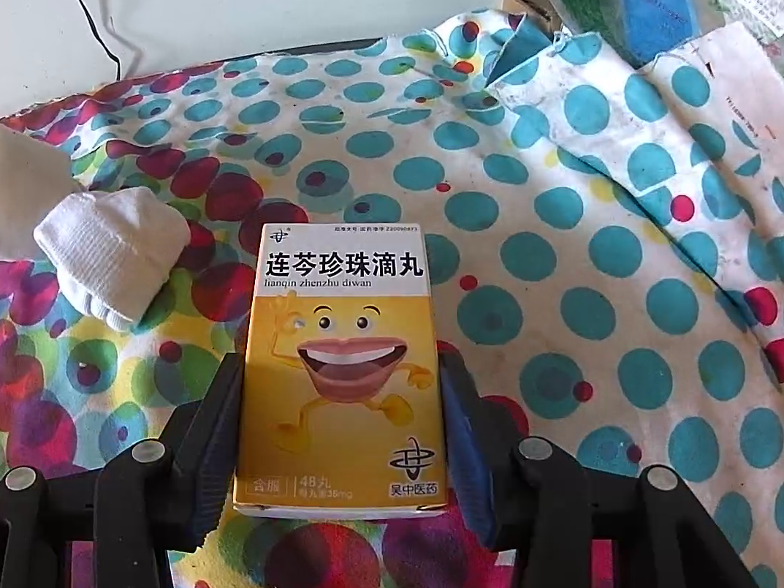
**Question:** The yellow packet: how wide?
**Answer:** 48 mm.

